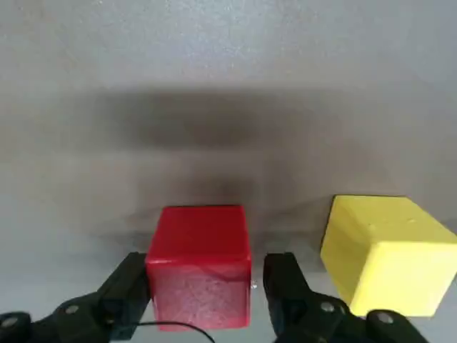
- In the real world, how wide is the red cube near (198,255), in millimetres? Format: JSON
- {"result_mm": 46}
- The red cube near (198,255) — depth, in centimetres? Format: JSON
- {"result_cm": 12.3}
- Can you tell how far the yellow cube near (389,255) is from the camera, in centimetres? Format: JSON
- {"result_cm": 13.0}
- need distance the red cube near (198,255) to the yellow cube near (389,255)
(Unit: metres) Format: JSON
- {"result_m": 0.090}
